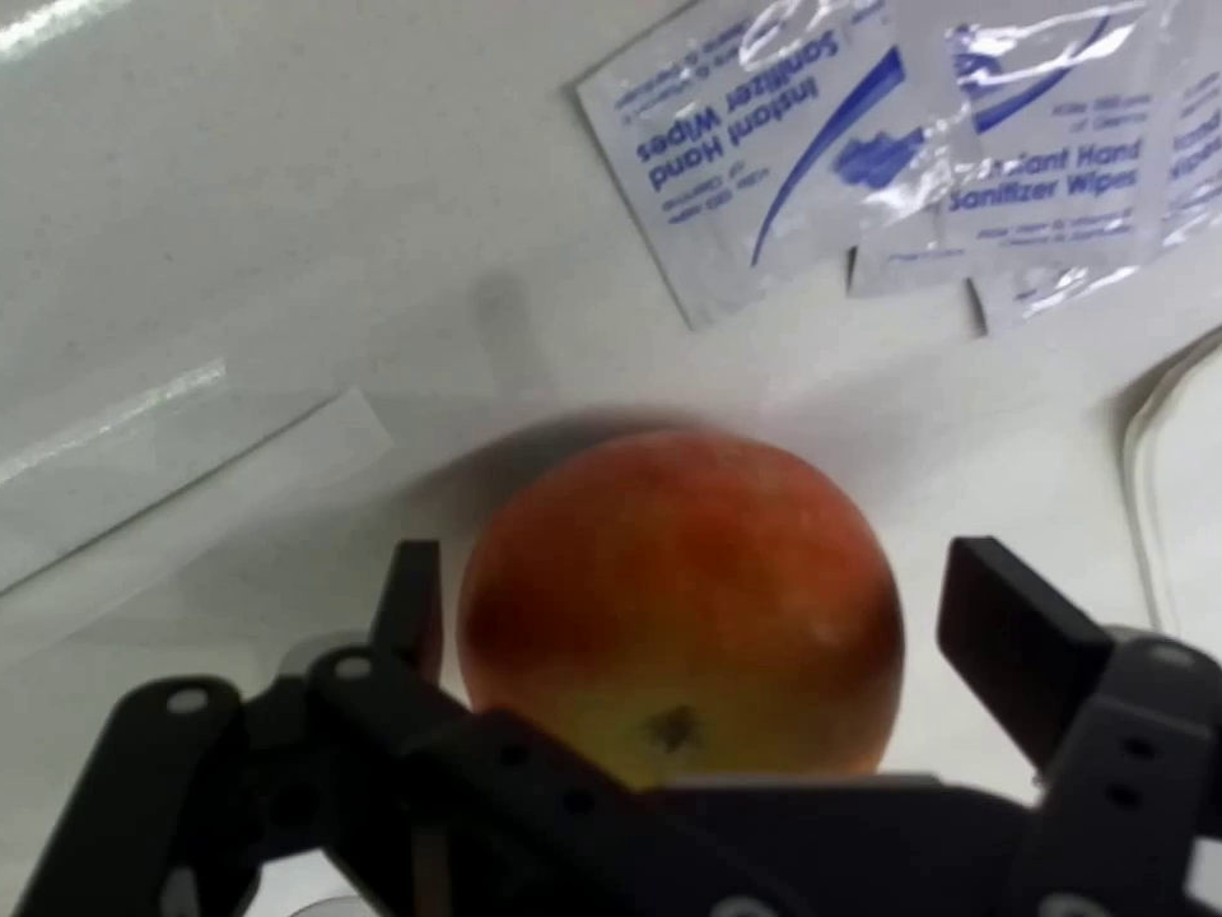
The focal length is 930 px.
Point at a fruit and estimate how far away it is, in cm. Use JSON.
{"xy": [680, 622], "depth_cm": 13.2}
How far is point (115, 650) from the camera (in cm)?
18.1
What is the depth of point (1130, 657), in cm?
11.6
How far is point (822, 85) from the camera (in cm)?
15.0
